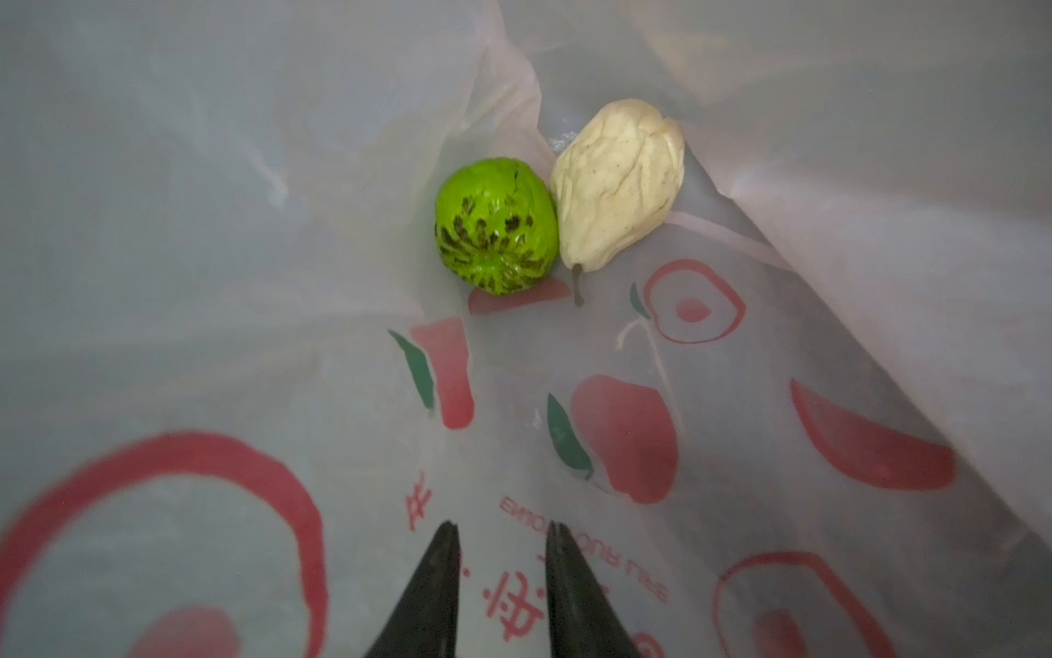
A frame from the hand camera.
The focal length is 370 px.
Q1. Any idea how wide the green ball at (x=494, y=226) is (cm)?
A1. 6.8 centimetres.

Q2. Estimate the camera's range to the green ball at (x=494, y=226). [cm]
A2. 19.2 centimetres.

